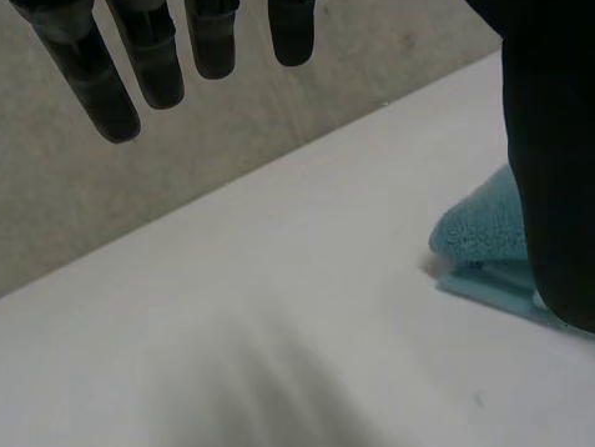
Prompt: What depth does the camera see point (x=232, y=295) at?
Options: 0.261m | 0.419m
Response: 0.419m

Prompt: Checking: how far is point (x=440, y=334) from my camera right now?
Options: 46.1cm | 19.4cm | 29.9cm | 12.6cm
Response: 29.9cm

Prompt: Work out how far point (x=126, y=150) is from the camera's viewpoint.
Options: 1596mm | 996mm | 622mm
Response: 622mm

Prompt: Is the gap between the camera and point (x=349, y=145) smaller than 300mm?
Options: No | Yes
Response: No

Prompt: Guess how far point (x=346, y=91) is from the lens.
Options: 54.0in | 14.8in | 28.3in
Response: 28.3in

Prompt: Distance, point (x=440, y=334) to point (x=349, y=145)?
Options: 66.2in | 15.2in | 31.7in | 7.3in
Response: 15.2in

